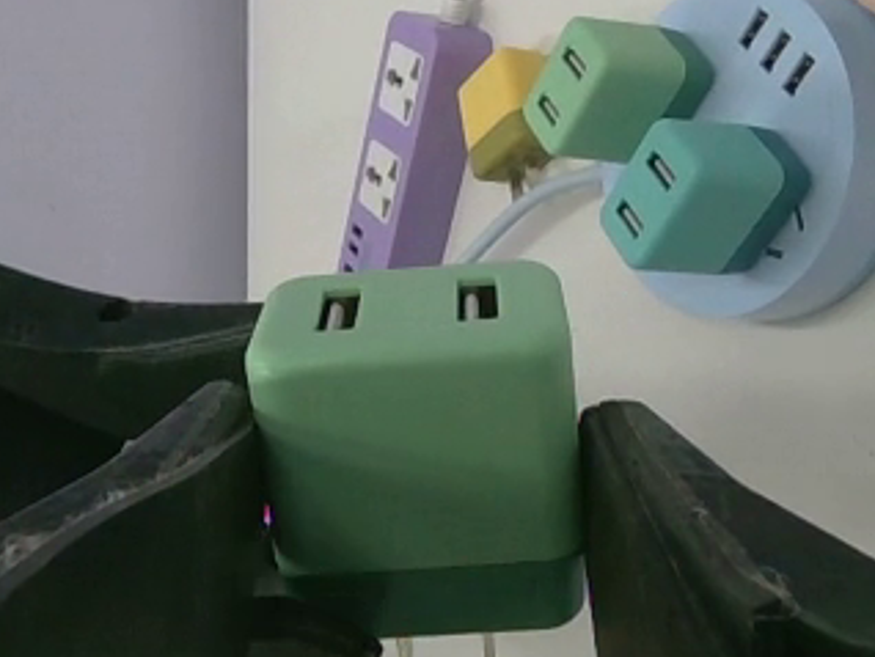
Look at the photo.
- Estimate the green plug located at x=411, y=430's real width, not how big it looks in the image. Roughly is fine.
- 4 cm
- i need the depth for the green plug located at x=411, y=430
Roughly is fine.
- Close to 13 cm.
